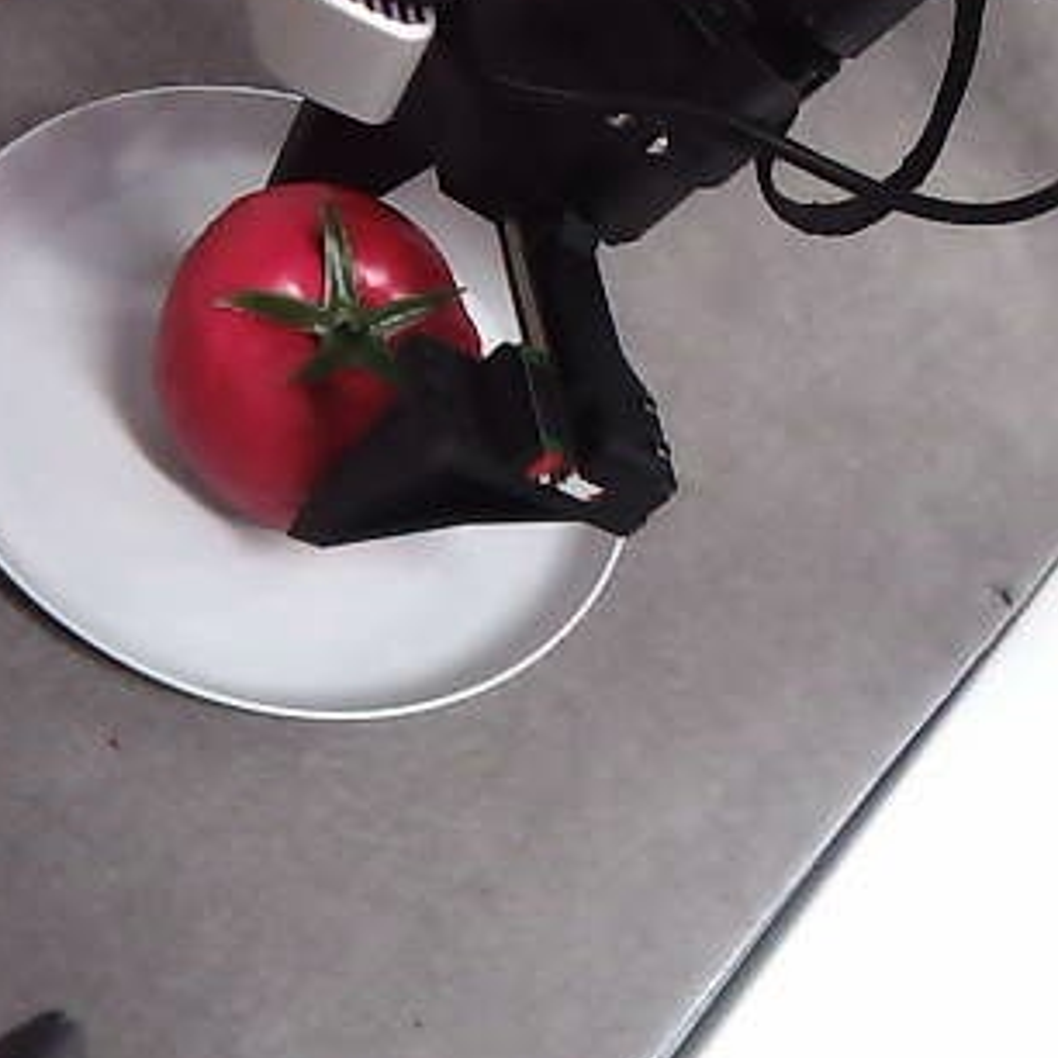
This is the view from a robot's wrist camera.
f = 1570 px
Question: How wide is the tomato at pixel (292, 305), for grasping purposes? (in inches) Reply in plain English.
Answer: The breadth of the tomato at pixel (292, 305) is about 2.9 inches.

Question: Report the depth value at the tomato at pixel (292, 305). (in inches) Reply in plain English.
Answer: The distance between the lens and the tomato at pixel (292, 305) is 13.8 inches.

